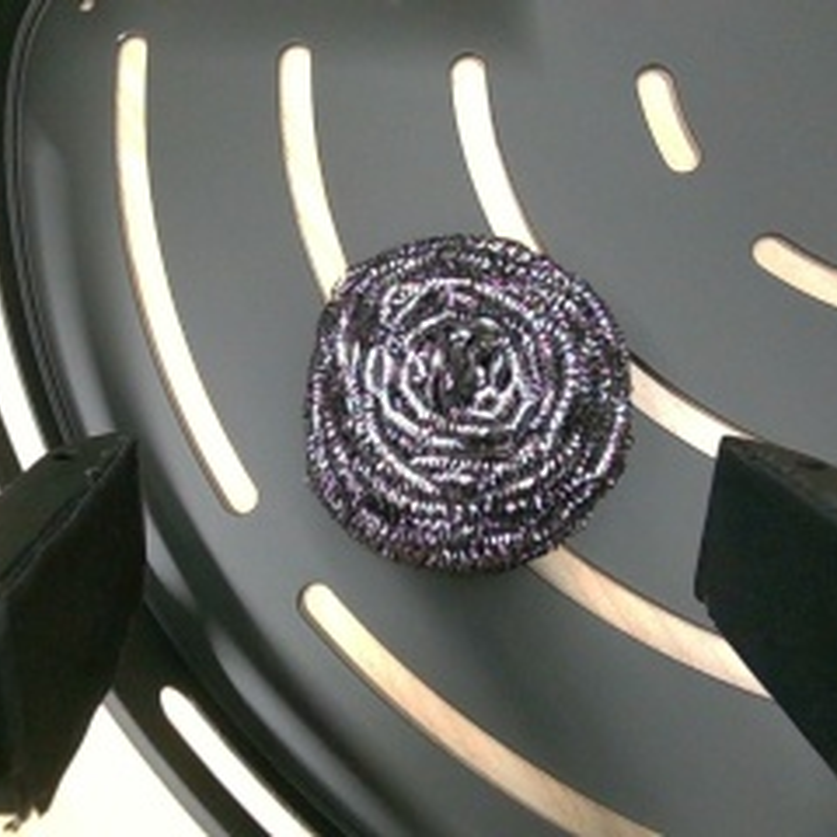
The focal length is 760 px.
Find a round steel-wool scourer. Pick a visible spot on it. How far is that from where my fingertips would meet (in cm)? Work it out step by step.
Where the fingertips would meet: pixel (407, 476), depth ≈ 11.2 cm
Round steel-wool scourer: pixel (469, 399), depth ≈ 12.2 cm
Ahead = object depth - fingertip depth = 12.2 - 11.2 = 1.0 cm
Right of the fingertips ≈ 1.1 cm
Down from the fingertips ≈ -1.2 cm
Total distance = √(ahead² + right² + down²) = √(1.0² + 1.1² + (-1.2)²) = 1.9 cm
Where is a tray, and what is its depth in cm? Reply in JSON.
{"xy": [814, 120], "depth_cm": 15.8}
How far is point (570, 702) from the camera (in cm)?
15.1
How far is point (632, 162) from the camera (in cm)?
16.2
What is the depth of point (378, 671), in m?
0.157
